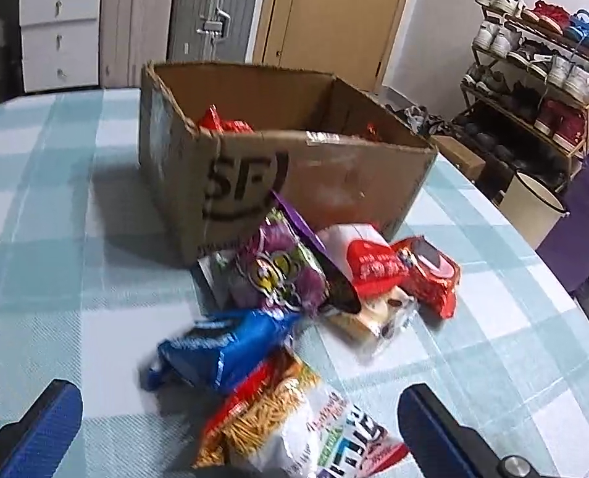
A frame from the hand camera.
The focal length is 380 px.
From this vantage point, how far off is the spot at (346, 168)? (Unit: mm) Approx. 286mm.
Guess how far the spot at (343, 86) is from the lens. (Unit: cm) Approx. 40.8cm.
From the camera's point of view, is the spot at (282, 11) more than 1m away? Yep.
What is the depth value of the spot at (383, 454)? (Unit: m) Approx. 0.159m.
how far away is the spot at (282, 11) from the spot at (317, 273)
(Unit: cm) Approx. 258.9cm.
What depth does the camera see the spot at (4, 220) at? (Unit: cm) Approx. 27.3cm.
